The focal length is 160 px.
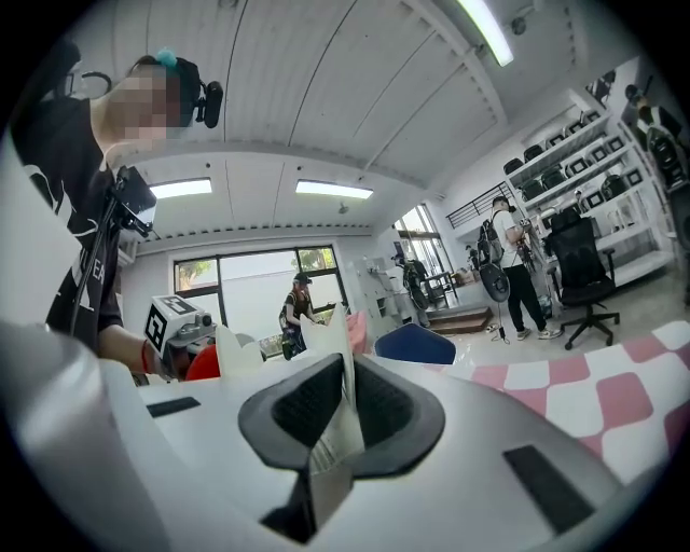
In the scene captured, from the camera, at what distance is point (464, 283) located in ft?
20.304

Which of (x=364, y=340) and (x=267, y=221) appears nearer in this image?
(x=364, y=340)

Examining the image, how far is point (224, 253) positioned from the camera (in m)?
3.020

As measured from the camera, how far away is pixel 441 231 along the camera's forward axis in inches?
267.91

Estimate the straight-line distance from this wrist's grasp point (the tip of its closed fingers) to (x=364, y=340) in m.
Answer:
1.942

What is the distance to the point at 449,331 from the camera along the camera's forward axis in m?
2.587

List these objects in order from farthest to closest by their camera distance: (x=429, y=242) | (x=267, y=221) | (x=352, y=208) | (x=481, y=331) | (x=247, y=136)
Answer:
(x=429, y=242), (x=352, y=208), (x=267, y=221), (x=481, y=331), (x=247, y=136)

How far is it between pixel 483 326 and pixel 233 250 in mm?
4828

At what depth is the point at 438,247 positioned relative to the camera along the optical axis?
21.494ft

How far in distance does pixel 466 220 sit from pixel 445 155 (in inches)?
238.50

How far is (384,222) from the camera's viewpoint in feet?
13.946

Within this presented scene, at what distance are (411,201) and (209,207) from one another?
12.797 feet

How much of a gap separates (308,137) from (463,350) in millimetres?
3418

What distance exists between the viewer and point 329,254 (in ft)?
13.856

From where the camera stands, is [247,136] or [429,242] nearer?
[247,136]

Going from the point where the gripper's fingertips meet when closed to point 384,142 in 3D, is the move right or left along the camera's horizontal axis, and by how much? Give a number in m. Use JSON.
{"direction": "right", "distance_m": 0.545}

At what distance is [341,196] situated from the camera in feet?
9.798

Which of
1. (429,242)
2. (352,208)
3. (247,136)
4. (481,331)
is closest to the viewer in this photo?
(247,136)

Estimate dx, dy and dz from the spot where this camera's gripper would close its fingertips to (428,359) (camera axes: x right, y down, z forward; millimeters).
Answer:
(396, 350, 568)

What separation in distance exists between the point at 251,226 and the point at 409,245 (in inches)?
195.36

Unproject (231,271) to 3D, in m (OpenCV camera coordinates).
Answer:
(-2.431, -0.072, 3.035)

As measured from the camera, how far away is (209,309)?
2.663m

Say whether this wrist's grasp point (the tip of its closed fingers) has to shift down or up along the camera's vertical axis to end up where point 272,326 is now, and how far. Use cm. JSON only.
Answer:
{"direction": "down", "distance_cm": 104.3}

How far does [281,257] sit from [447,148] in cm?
402.3

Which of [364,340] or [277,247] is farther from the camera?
[277,247]

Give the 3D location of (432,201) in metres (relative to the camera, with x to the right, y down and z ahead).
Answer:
(4.384, -3.730, 7.304)

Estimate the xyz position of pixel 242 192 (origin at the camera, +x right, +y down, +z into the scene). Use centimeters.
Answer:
(-158.1, -124.8, 207.7)
